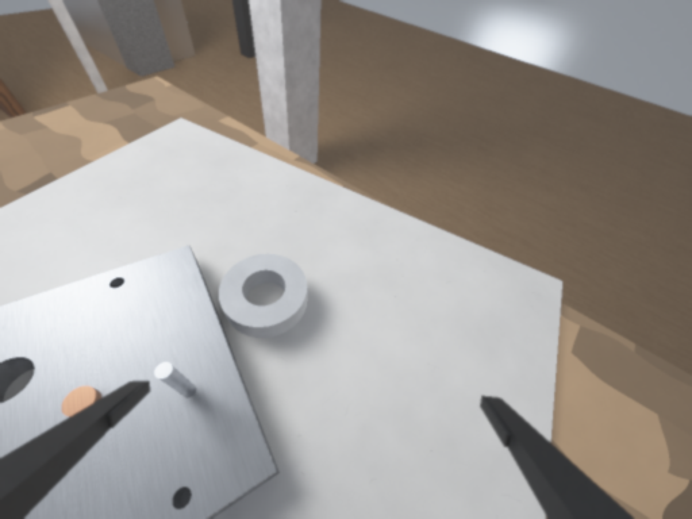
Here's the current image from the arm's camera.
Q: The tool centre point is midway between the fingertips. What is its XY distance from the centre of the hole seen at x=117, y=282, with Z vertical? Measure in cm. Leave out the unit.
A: 17.2
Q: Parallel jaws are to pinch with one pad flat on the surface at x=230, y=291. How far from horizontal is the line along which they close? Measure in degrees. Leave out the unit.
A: 90
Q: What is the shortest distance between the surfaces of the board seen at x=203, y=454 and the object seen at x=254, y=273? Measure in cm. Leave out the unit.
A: 0.5
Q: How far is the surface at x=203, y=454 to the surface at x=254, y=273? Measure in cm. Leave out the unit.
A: 11.9
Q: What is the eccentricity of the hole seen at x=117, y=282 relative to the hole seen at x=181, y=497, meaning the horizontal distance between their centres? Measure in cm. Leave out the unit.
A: 14.7
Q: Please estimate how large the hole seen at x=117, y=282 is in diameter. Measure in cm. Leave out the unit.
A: 1.0
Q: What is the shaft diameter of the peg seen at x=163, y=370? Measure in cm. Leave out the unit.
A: 0.8
